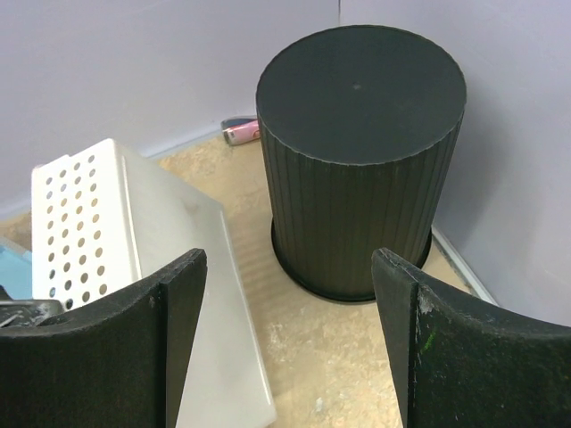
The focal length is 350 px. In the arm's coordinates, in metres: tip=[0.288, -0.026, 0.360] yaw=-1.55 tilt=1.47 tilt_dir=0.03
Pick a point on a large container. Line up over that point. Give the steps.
Large container: at (361, 102)
Spot straight below the gripper: (325, 379)
Error right in the image ≈ 0.054 m
Error up in the image ≈ 0.179 m
Image right, in the arm's axes = (cos(yaw), sin(yaw)) = (cos(-1.55), sin(-1.55)) = (0.021, -1.000)
Image up, in the arm's axes = (-sin(yaw), cos(yaw)) = (1.000, 0.021)
Move = error right · image right + error up · image up = 0.054 · (0.021, -1.000) + 0.179 · (1.000, 0.021) = (0.180, -0.050) m
New position = tip + move = (0.288, -0.026) + (0.180, -0.050) = (0.468, -0.076) m
Length of the move = √(0.180² + (-0.050)²) = 0.187 m
Lined up already (within 0.02 m)? 0.187 ≥ 0.02, so no
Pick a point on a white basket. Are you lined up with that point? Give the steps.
White basket: at (113, 218)
Spot straight below the gripper: (325, 379)
Error right in the image ≈ -0.149 m
Error up in the image ≈ 0.082 m
Image right, in the arm's axes = (cos(yaw), sin(yaw)) = (cos(-1.55), sin(-1.55)) = (0.021, -1.000)
Image up, in the arm's axes = (-sin(yaw), cos(yaw)) = (1.000, 0.021)
Move = error right · image right + error up · image up = -0.149 · (0.021, -1.000) + 0.082 · (1.000, 0.021) = (0.079, 0.151) m
New position = tip + move = (0.288, -0.026) + (0.079, 0.151) = (0.367, 0.125) m
Length of the move = √(0.079² + 0.151²) = 0.170 m
Lined up (within 0.02 m)? 0.170 ≥ 0.02, so no
